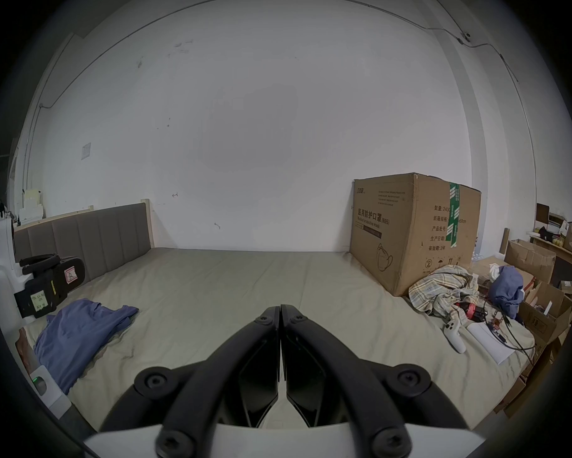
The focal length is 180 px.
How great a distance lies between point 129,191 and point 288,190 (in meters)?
1.319

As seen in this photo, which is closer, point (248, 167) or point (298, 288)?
point (298, 288)

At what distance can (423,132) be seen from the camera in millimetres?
1015

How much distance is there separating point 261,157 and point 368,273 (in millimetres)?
929

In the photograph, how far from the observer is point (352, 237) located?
3.829 feet

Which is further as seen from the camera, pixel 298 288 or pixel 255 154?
pixel 255 154

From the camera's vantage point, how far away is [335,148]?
3.496 ft

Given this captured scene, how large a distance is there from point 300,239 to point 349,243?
34.8 centimetres

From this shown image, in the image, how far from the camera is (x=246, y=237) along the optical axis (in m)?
1.179

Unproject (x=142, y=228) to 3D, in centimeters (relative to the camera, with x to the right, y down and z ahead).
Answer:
(-104.1, -0.9, 101.8)

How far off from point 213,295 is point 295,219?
71.3cm

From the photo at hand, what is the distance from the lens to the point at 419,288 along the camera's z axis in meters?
0.551

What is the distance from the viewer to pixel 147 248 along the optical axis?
1068mm

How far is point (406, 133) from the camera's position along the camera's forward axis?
102.6 centimetres

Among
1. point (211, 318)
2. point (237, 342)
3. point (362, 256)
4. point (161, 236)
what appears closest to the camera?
point (237, 342)

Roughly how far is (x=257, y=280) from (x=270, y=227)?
1.544 feet

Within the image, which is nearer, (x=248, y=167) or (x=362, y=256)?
(x=362, y=256)

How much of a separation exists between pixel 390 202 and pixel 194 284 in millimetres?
928

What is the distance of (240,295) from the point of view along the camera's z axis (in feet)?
2.106

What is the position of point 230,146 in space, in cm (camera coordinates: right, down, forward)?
(-36.4, -54.5, 105.6)

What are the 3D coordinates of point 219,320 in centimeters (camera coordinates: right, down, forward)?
(-20.8, 28.6, 48.4)

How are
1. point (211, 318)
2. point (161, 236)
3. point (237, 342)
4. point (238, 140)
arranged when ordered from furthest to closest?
point (161, 236), point (238, 140), point (211, 318), point (237, 342)

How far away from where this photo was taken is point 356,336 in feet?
1.401
